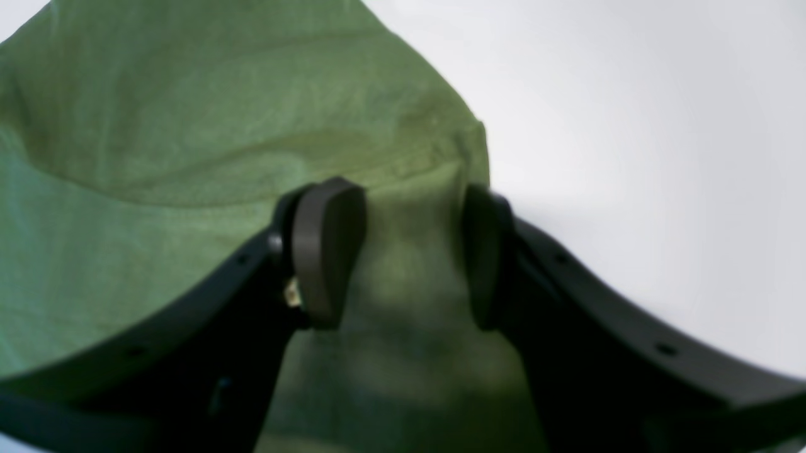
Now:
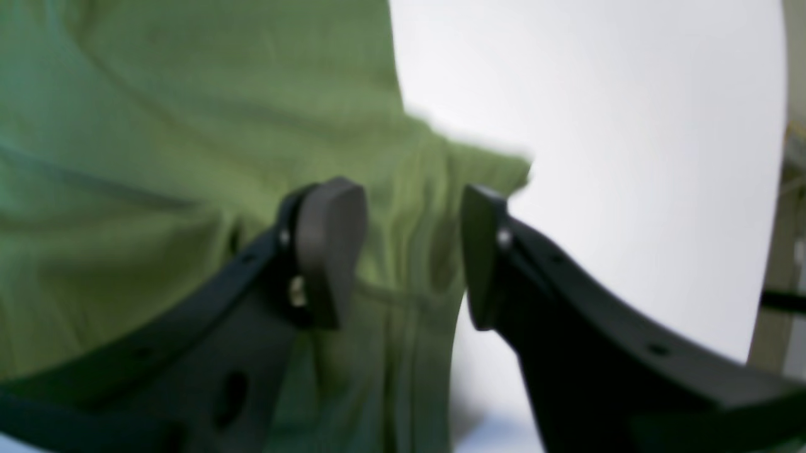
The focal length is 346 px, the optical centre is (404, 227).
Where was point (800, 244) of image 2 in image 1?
out of view
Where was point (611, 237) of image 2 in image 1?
out of view
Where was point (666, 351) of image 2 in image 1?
on the gripper
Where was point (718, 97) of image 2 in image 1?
out of view
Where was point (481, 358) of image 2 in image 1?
out of view
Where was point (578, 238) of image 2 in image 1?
out of view
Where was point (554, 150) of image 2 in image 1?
out of view
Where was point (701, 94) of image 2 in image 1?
out of view
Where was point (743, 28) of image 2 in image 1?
out of view
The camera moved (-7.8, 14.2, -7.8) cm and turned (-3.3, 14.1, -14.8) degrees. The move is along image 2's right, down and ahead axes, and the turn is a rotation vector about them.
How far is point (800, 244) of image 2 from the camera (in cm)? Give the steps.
Match in image 1: out of view, so can't triangulate
Depth by eye ~ 111.4 cm
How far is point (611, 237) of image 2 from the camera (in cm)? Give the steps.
Match in image 1: out of view, so can't triangulate
Depth by eye ~ 21.3 cm
